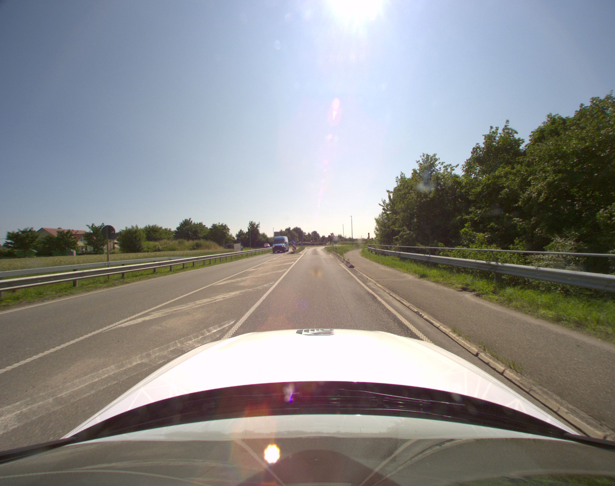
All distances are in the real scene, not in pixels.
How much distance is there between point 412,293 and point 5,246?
303ft

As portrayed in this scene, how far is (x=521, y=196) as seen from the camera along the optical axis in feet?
24.4

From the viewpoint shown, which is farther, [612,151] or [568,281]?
[612,151]

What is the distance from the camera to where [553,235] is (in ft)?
21.4

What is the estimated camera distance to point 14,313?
5.36m

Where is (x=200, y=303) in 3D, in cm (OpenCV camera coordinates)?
(-280, 155, 580)

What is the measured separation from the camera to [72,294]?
728cm

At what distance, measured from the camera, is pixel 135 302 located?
609 cm

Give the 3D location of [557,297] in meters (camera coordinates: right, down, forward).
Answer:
(5.37, 1.21, 5.03)

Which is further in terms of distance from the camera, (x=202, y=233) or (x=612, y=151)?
(x=202, y=233)

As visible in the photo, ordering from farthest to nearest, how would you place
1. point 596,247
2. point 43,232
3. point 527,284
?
1. point 43,232
2. point 527,284
3. point 596,247

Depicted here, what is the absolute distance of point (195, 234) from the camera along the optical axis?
6985 cm

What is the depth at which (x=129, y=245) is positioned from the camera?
56069mm

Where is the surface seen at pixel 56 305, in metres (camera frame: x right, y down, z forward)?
(-6.61, 1.64, 5.96)

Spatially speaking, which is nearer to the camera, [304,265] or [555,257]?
[555,257]

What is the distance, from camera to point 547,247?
597 cm

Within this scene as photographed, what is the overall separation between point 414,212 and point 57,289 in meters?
17.9

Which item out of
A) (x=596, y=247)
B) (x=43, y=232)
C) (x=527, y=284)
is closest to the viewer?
(x=596, y=247)

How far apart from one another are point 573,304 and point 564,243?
2.18 meters

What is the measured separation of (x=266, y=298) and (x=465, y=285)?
6.01 m

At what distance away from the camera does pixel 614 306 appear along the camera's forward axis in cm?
414

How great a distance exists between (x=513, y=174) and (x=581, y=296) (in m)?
4.91

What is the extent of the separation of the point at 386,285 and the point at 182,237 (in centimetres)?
7272
